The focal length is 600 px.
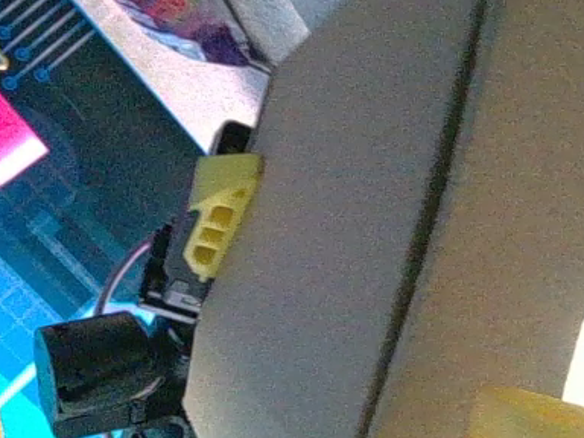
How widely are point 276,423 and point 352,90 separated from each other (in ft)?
0.347

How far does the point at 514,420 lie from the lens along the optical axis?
0.083 m

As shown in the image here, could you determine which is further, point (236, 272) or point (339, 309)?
point (236, 272)

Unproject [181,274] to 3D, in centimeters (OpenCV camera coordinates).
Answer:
(-5.4, 2.7, 28.9)

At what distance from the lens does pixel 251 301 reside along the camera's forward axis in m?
0.228

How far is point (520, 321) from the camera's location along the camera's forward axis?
124 mm

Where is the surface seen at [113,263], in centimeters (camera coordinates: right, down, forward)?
(-25.2, 6.3, 81.9)

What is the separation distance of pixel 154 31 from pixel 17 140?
0.700 feet

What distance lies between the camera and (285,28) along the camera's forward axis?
32.3 cm

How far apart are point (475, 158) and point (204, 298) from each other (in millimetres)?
199

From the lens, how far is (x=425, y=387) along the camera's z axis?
12.2 cm

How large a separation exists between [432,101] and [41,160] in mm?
735

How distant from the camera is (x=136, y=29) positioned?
57.9 centimetres

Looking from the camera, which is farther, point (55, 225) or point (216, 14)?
point (55, 225)

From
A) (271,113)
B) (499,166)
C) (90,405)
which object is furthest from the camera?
(90,405)

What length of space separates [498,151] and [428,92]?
1.11 inches

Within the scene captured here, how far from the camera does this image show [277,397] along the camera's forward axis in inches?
7.02

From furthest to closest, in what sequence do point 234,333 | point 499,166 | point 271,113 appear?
point 271,113
point 234,333
point 499,166

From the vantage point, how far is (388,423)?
0.122 metres

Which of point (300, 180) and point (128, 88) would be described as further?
point (128, 88)

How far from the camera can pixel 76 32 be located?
77.6 centimetres

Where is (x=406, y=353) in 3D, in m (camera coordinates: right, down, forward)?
(0.023, 0.027, 0.123)

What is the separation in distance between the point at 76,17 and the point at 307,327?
73.7cm
